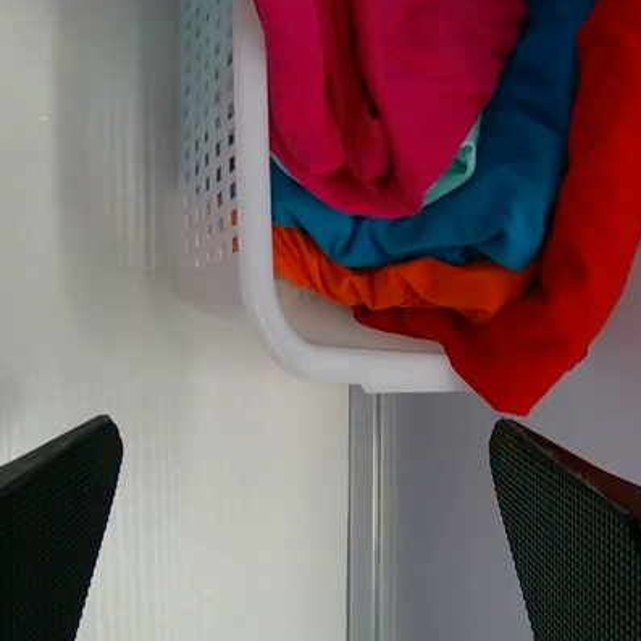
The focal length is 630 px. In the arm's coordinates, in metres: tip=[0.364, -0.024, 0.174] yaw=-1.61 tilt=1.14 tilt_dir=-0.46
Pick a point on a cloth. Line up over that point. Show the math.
Cloth: pixel (386, 58)
Where the gripper would land: (55, 424)
Error right in the picture ≈ 0.075 m
Error up in the picture ≈ 0.141 m
Picture right, in the arm's axes = (cos(yaw), sin(yaw)) = (cos(-1.61), sin(-1.61)) = (-0.039, -0.999)
Picture up, in the arm's axes = (-sin(yaw), cos(yaw)) = (0.999, -0.039)
Move = error right × picture right + error up × picture up = 0.075 × (-0.039, -0.999) + 0.141 × (0.999, -0.039) = (0.138, -0.080) m
Target = tip + move = (0.364, -0.024) + (0.138, -0.080) = (0.502, -0.104) m
Distance to move = √(0.138² + (-0.080)²) = 0.160 m
Lined up already (within 0.02 m)? 0.160 ≥ 0.02, so no
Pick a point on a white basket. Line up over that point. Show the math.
White basket: pixel (215, 81)
Where the gripper would land: (55, 424)
Error right in the picture ≈ 0.035 m
Error up in the picture ≈ 0.140 m
Picture right, in the arm's axes = (cos(yaw), sin(yaw)) = (cos(-1.61), sin(-1.61)) = (-0.039, -0.999)
Picture up, in the arm's axes = (-sin(yaw), cos(yaw)) = (0.999, -0.039)
Move = error right × picture right + error up × picture up = 0.035 × (-0.039, -0.999) + 0.140 × (0.999, -0.039) = (0.138, -0.040) m
Target = tip + move = (0.364, -0.024) + (0.138, -0.040) = (0.502, -0.064) m
Distance to move = √(0.138² + (-0.040)²) = 0.144 m
Lined up already (within 0.02 m)? 0.144 ≥ 0.02, so no
